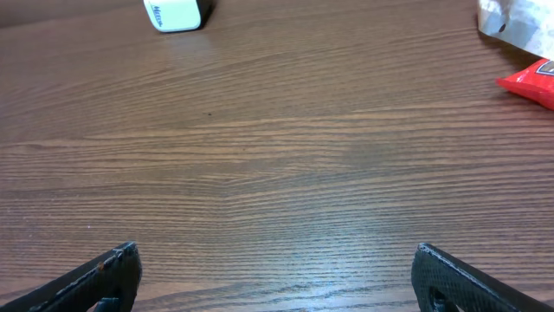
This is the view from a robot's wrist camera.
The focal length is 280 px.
With respect to the fingers, the snack bag at [530, 83] is located on the right.
For the fingertips to be even with the snack bag at [530, 83], the arm must advance 6.5 in.
